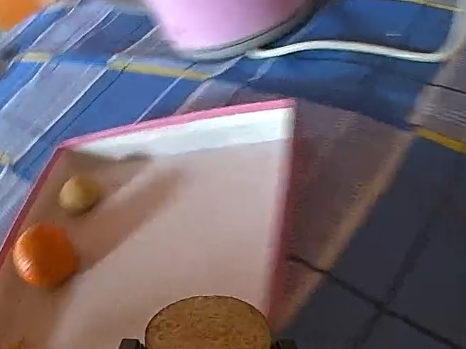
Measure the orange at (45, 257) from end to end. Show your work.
Actual size ≈ 4.1 cm
Opposite edges: (29, 227), (60, 286)
Size in the image = √((60 − 29)² + (286 − 227)²) = 67 px
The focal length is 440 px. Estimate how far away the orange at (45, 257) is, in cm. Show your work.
Distance = focal length × actual size ÷ size in the image = 440 × 4.1 ÷ 67 = 26.9 cm
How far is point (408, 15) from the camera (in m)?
0.299
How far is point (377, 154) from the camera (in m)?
0.234
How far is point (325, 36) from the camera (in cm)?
32.1
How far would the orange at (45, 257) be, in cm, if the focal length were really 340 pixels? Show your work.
Distance = focal length × actual size ÷ size in the image = 340 × 4.1 ÷ 67 = 20.8 cm
